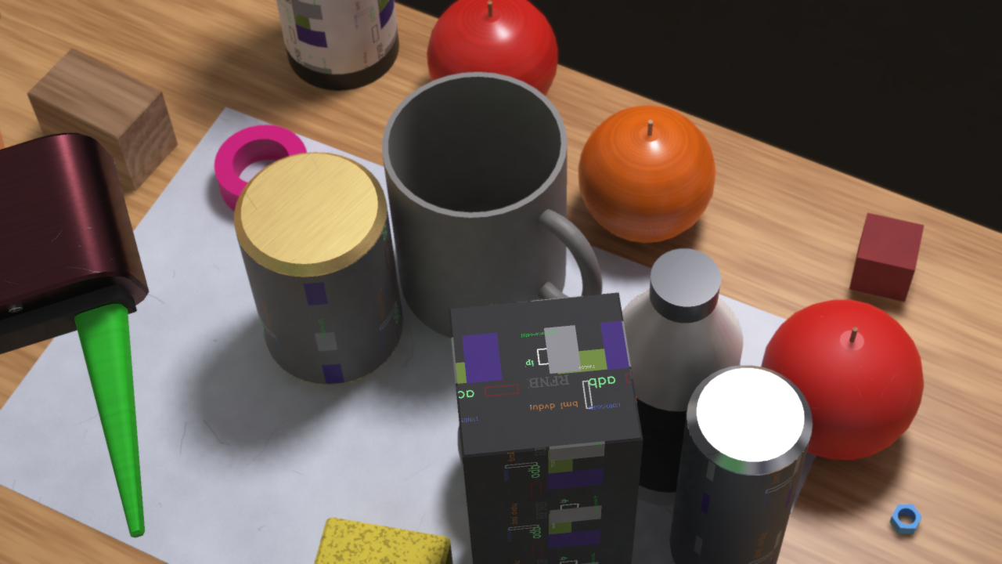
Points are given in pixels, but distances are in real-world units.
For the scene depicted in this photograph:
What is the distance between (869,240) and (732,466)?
232 mm

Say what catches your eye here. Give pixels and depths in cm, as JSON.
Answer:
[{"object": "block", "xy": [886, 257], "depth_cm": 86.7}, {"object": "nut", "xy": [908, 511], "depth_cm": 81.5}]

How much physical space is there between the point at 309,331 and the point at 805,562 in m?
0.268

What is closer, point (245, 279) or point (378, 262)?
point (378, 262)

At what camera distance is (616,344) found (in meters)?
0.631

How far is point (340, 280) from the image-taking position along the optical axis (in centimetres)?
78.7

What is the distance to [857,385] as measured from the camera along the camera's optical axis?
0.780m

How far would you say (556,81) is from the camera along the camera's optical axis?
0.980 m

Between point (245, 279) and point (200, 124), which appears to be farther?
point (200, 124)

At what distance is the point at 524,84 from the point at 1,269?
0.330 meters

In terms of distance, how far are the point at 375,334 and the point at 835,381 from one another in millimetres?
231

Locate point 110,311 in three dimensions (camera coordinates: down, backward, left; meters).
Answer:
(0.010, -0.590, 0.139)

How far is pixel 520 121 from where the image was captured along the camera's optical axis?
0.854m

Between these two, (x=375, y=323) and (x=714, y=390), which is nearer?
(x=714, y=390)

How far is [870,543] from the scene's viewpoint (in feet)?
2.657

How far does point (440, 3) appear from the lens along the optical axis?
4.718 feet

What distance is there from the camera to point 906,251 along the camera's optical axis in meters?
0.869

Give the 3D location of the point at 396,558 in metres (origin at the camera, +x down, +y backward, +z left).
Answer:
(0.130, -0.776, 0.049)
